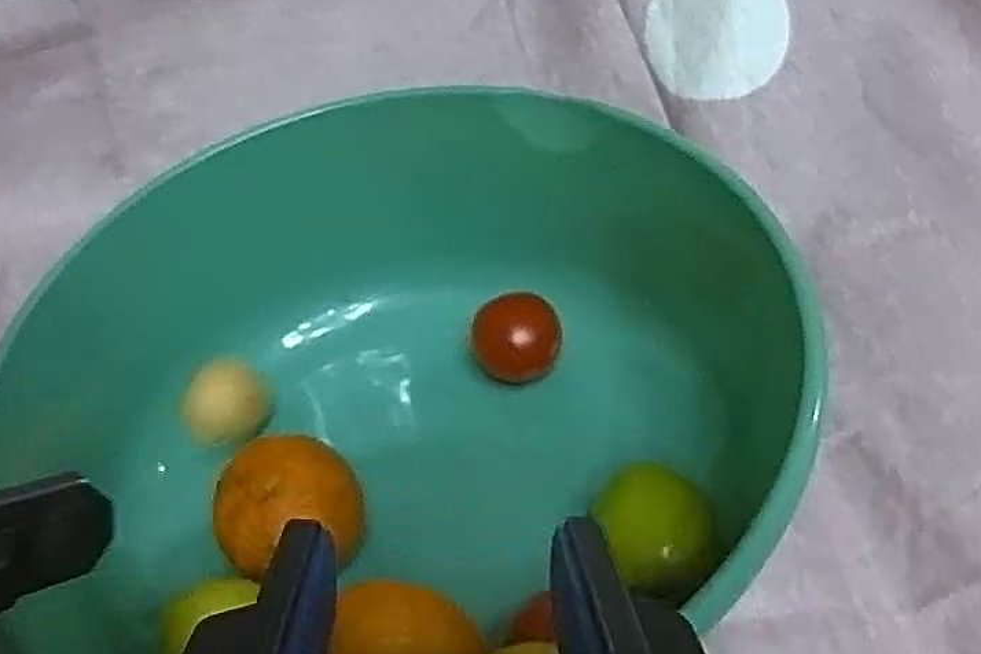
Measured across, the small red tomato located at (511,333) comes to 28 millimeters.
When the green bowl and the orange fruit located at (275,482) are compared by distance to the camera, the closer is the orange fruit.
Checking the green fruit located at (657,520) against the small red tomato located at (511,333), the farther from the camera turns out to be the small red tomato.
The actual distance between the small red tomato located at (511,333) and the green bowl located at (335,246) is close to 68 millimeters.
